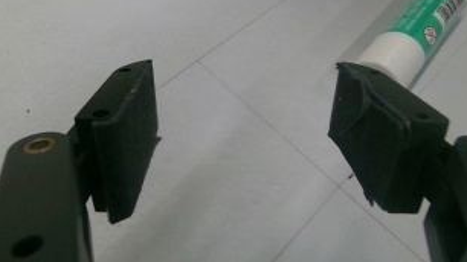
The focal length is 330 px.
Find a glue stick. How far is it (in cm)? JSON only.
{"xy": [399, 51], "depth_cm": 15.0}
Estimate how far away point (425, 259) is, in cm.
13.0
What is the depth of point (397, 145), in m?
0.078
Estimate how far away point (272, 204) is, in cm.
13.8
